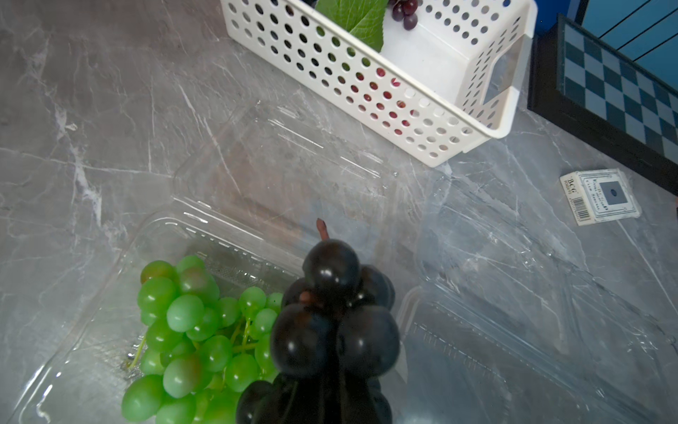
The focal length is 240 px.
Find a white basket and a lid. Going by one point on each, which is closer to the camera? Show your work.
White basket: pixel (464, 50), depth ≈ 33.6 cm
Lid: pixel (276, 174), depth ≈ 23.6 cm
Compare the depths: 23.6 < 33.6
Closer to the camera: lid
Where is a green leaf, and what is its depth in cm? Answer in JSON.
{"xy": [356, 15], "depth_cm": 21.3}
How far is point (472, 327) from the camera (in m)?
0.243
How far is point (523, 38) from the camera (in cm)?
24.8
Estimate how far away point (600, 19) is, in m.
0.403
